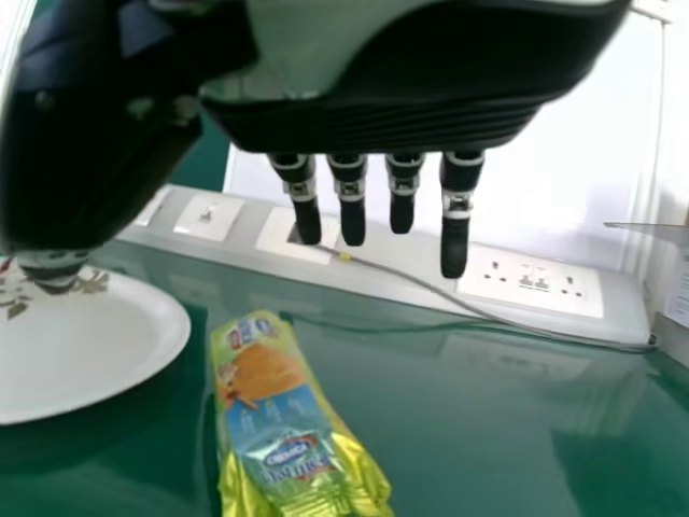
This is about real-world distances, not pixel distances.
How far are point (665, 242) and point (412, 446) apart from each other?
578 mm

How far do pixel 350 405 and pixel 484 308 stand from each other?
1.021 feet

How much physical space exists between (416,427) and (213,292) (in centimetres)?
28.5

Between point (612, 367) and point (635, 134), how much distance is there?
0.39 m

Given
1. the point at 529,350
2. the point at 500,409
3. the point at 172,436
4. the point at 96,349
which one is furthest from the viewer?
the point at 529,350

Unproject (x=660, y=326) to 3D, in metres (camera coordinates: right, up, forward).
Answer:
(0.446, -0.104, 0.518)

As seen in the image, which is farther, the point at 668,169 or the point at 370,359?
the point at 668,169

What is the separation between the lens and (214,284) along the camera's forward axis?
458 mm

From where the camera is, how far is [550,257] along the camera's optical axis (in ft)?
1.91

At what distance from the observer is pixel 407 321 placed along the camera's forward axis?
457mm

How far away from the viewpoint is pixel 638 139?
0.56m

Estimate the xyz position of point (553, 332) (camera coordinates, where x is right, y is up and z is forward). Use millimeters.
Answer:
(249, -98, 504)

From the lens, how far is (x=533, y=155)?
0.58 metres

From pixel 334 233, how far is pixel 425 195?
0.15 meters

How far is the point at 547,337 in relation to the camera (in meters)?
0.48

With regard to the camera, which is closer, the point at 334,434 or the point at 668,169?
the point at 334,434

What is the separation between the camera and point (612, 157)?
1.856 feet

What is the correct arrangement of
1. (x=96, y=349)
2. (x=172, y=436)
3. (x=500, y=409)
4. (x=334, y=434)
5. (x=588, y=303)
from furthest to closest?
(x=588, y=303) → (x=500, y=409) → (x=96, y=349) → (x=172, y=436) → (x=334, y=434)

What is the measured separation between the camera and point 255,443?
0.12 meters

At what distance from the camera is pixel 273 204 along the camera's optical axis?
2.017 ft

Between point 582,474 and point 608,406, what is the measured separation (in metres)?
0.13

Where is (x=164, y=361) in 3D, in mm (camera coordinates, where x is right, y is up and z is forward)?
(-115, -58, 209)

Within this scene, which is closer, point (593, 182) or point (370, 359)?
point (370, 359)
